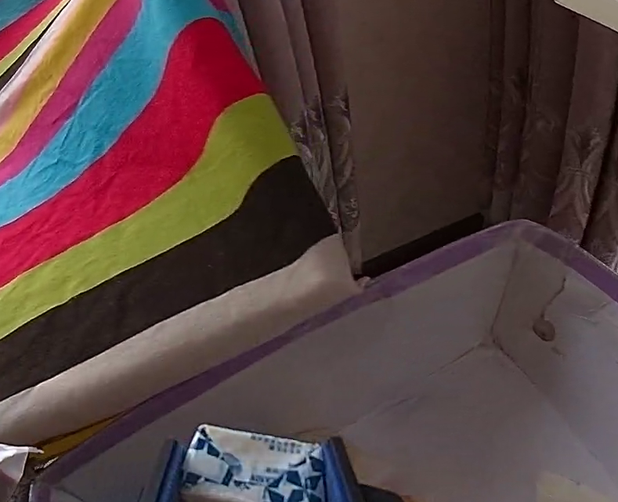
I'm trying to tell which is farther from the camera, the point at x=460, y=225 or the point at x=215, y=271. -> point at x=460, y=225
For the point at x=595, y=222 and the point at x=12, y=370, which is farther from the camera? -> point at x=595, y=222
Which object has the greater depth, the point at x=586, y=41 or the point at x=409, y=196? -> point at x=409, y=196
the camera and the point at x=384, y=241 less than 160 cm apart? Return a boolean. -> True
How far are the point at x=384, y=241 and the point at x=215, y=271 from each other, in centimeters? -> 72.4
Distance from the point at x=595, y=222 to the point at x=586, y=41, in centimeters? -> 29.8
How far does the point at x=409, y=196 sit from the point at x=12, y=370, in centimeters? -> 77.6
